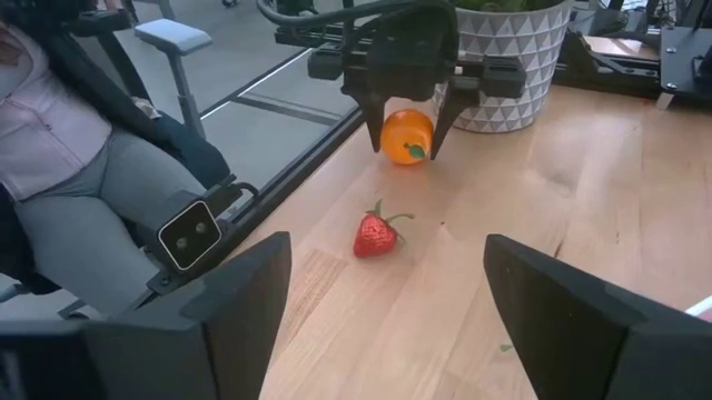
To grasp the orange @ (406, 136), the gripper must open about forty-nine millimetres.
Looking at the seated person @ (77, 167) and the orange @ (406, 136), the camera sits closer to the orange.
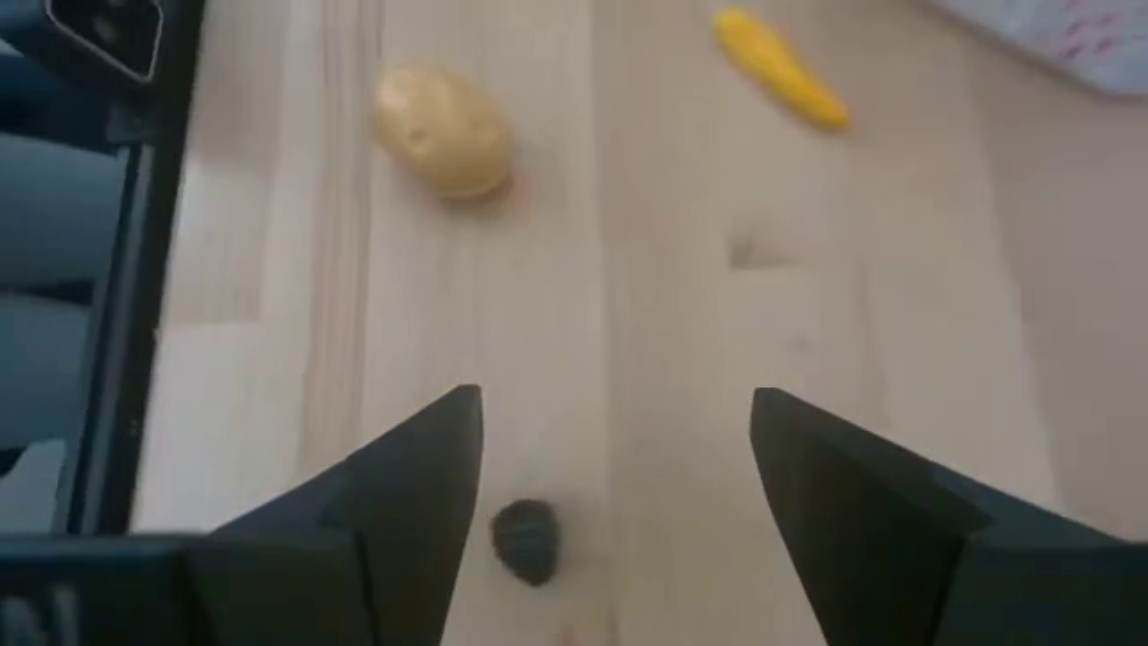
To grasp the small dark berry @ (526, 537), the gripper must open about twenty-two millimetres.
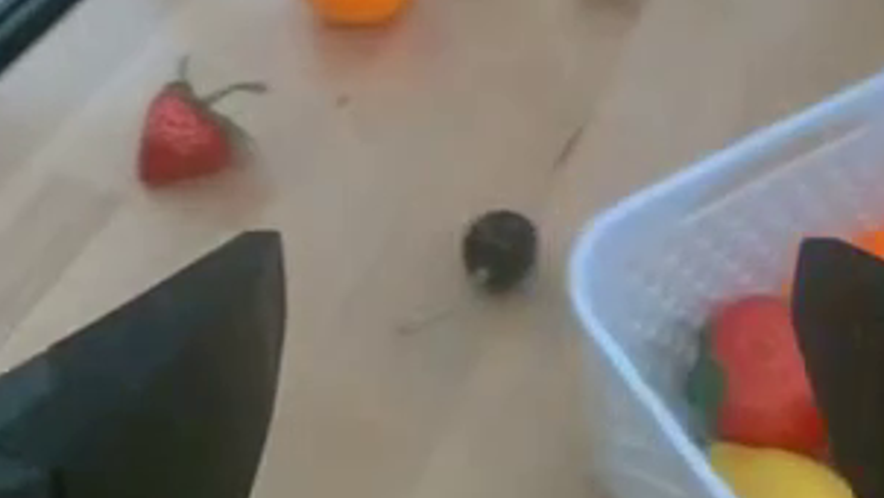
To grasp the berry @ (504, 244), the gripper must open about twenty-four millimetres.
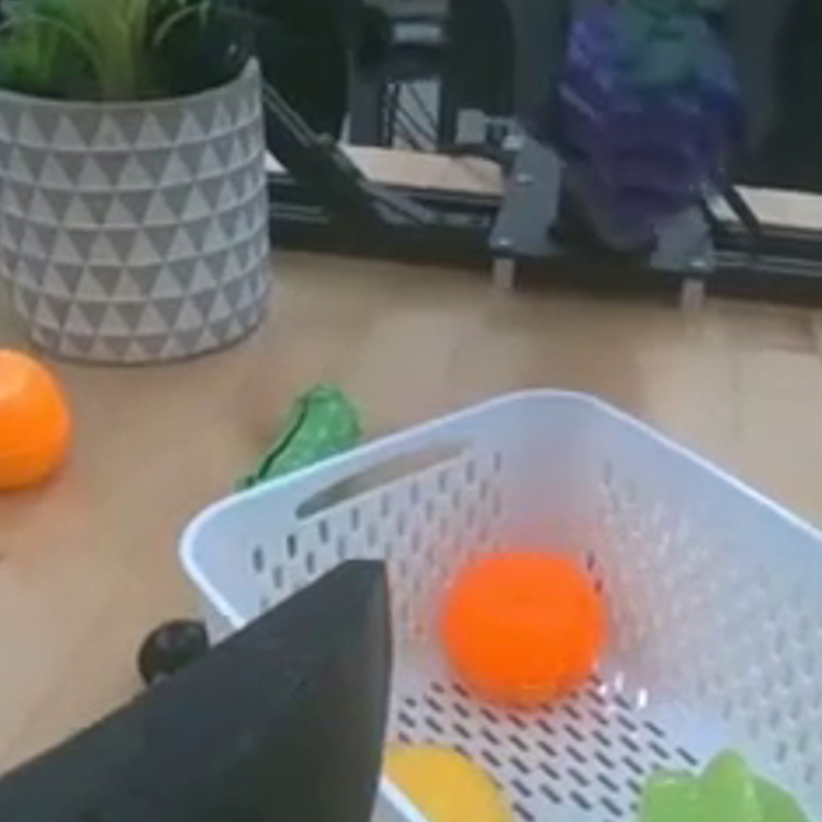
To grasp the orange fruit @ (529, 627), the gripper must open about fifty-three millimetres.
